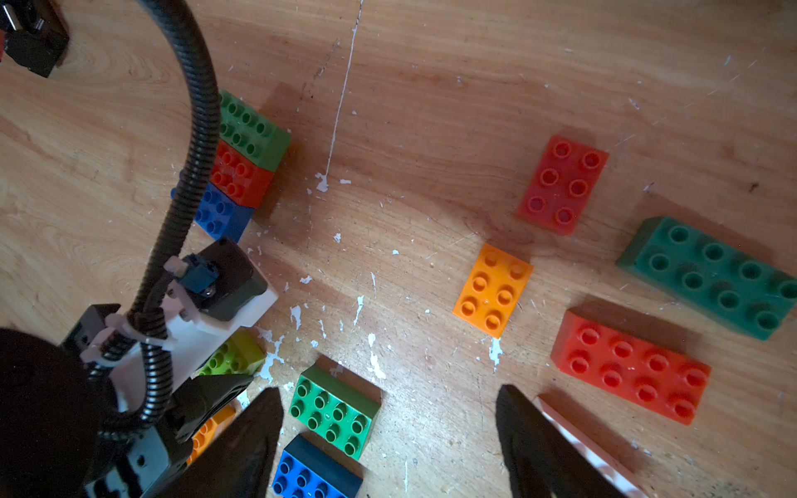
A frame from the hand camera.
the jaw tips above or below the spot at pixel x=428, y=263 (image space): below
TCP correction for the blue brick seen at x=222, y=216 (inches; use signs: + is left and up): [5.2, 0.3]
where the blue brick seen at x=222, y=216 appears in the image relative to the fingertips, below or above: above
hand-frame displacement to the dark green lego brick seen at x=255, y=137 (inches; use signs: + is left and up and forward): [4.1, 2.4, 6.3]
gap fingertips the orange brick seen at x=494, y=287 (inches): 4.1
